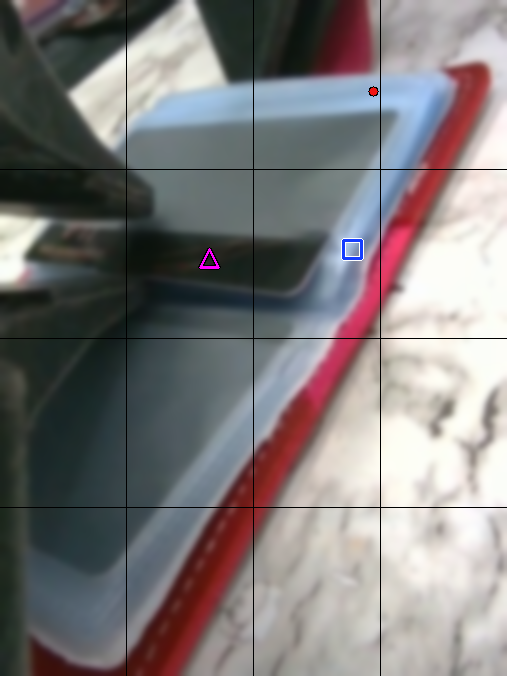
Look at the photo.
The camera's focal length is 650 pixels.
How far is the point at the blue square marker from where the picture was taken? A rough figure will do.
Approx. 122 mm.
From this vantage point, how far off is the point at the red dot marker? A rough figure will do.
Approx. 154 mm.
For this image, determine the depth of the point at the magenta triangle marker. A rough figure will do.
Approx. 131 mm.
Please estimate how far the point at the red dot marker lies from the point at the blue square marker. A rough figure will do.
Approx. 55 mm.
